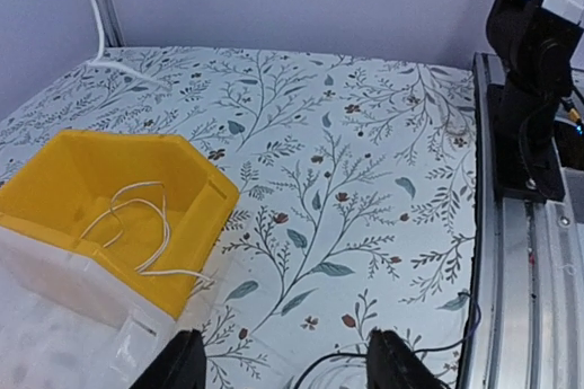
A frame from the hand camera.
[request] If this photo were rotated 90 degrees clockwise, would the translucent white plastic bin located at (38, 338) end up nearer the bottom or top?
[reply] top
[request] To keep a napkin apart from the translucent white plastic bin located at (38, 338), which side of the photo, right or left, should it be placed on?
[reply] right
